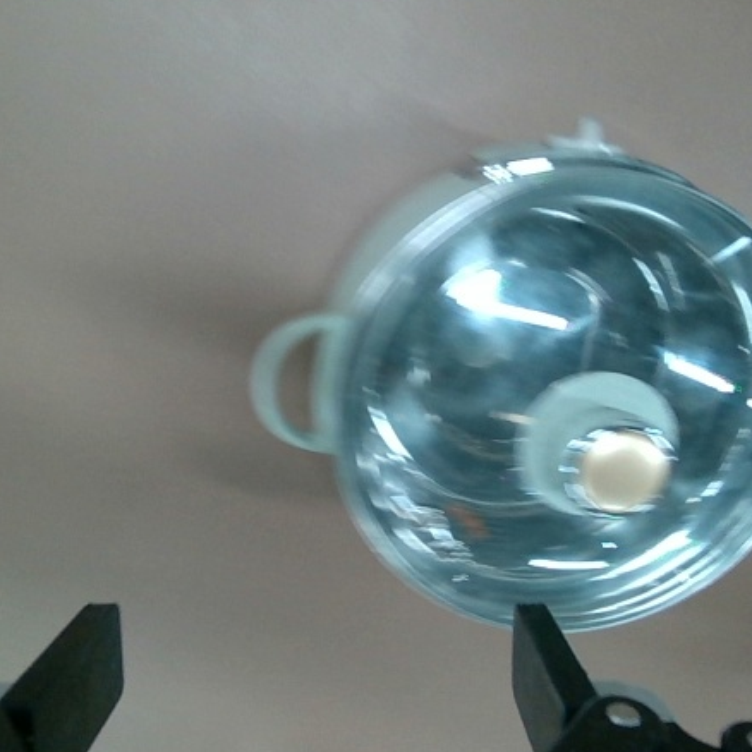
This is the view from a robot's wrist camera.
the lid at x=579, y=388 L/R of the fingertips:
Right.
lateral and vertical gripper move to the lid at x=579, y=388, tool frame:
0.102 metres right, 0.042 metres up.
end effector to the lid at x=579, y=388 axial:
0.120 metres.
